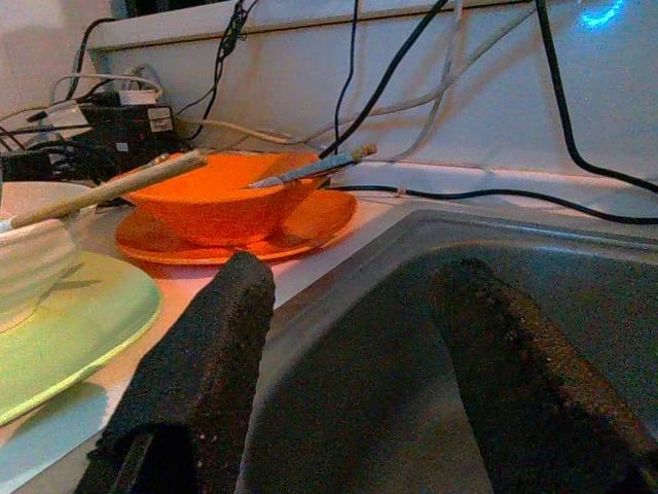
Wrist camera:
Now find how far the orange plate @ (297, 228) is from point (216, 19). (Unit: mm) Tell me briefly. My estimate is 348 mm.
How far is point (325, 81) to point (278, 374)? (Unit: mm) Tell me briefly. About 385 mm.
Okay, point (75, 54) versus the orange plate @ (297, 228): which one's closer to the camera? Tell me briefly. Closer: the orange plate @ (297, 228)
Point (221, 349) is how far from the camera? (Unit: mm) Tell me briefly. It's 65 mm away.
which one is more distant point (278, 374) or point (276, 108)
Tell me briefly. That would be point (276, 108).
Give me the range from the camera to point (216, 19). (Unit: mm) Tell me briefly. 530 mm, roughly.
